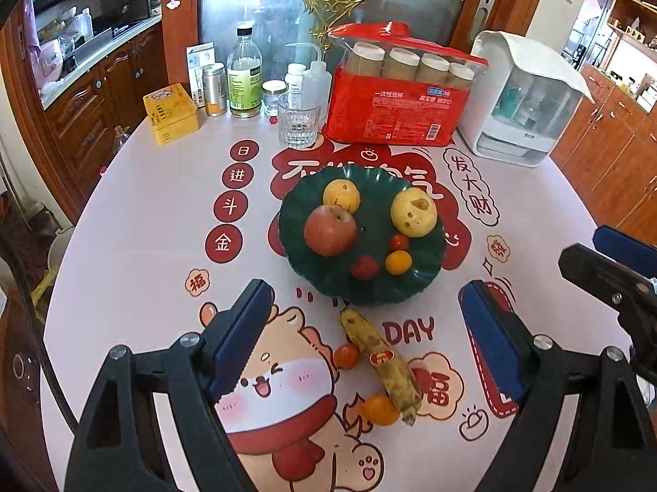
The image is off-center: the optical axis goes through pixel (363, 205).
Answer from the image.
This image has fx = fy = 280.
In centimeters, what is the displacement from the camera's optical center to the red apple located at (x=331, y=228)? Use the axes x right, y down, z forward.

-3.9, 2.3, 33.5

